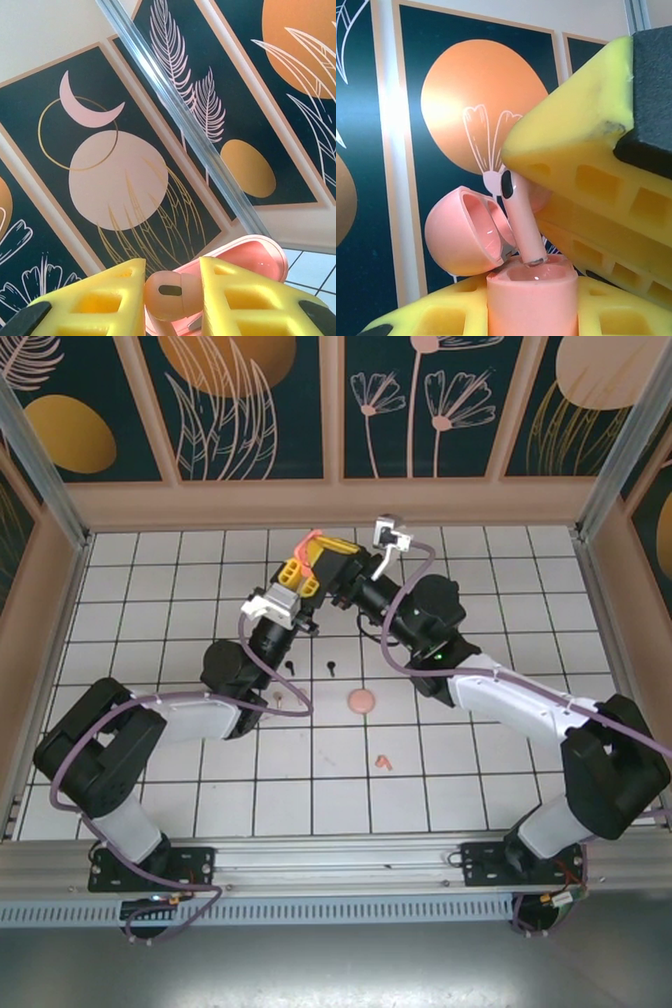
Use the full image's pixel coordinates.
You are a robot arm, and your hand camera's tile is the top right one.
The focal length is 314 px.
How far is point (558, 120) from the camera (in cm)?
6.9
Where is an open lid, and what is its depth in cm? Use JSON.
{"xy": [465, 231], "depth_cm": 7.0}
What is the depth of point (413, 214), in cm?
48.2
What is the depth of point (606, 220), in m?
0.089
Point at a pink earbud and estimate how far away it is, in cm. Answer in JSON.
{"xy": [522, 223], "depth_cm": 7.6}
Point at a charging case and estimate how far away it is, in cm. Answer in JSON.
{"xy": [532, 322], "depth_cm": 6.3}
